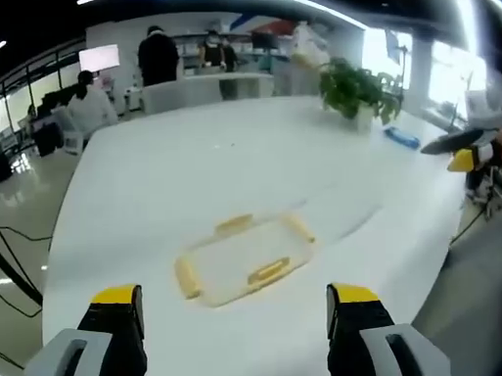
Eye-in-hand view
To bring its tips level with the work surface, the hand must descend 0.131 metres.
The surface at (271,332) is 0.000 metres above the work surface.
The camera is 0.244 metres above the work surface.
